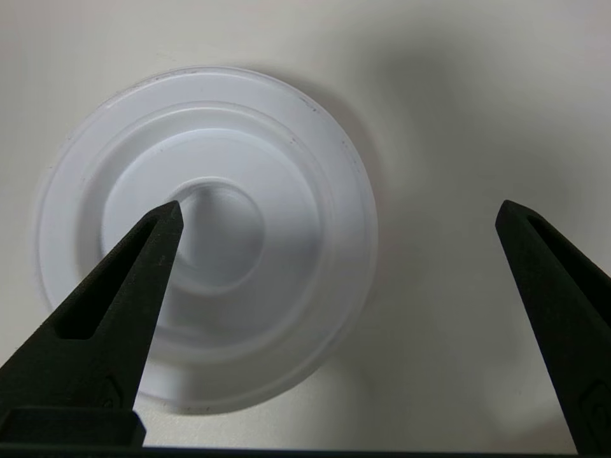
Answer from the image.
- At what distance from the camera does the surface at (365, 104) appear? Round it. Reply in plain English.
- Around 7 inches.
- Let me check the distance from the surface at (543, 133) to the surface at (517, 432). Round it. Reply in plain English.
- Best guess: 5 inches.
- What's the distance to the surface at (456, 342) from the camera position? Round it. Reply in plain English.
- Maybe 6 inches.
- The surface at (548, 95) — depth? Round it. Reply in plain English.
- Roughly 7 inches from the viewpoint.
